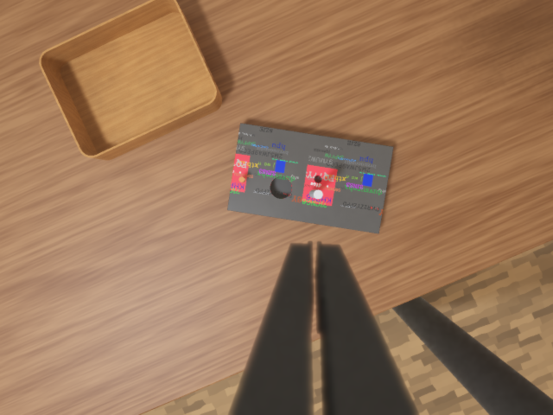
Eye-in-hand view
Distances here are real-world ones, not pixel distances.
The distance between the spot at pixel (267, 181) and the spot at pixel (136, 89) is 19cm.
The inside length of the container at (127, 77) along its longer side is 16cm.
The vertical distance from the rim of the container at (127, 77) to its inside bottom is 4cm.
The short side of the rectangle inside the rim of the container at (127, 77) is 12cm.
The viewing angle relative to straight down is 3 degrees.
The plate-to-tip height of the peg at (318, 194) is 7cm.
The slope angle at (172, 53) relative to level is 0 degrees.
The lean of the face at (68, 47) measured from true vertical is 1 degree.
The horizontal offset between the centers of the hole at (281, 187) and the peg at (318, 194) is 4cm.
